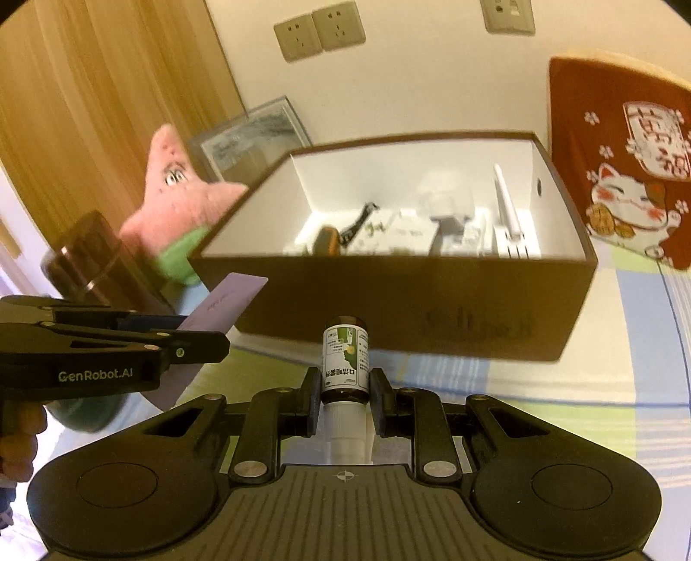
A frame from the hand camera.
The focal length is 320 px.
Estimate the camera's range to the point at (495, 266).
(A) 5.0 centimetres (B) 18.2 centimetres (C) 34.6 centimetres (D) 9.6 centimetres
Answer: (B) 18.2 centimetres
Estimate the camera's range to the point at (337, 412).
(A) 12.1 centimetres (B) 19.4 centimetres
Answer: (A) 12.1 centimetres
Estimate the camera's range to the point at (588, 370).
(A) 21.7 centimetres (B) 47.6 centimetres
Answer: (A) 21.7 centimetres
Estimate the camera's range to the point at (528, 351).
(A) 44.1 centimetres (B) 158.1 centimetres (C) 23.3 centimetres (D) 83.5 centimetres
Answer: (C) 23.3 centimetres
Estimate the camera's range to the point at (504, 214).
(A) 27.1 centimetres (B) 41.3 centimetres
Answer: (A) 27.1 centimetres
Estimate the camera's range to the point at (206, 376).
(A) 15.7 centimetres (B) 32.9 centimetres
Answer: (B) 32.9 centimetres
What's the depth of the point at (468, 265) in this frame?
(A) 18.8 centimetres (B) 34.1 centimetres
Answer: (A) 18.8 centimetres
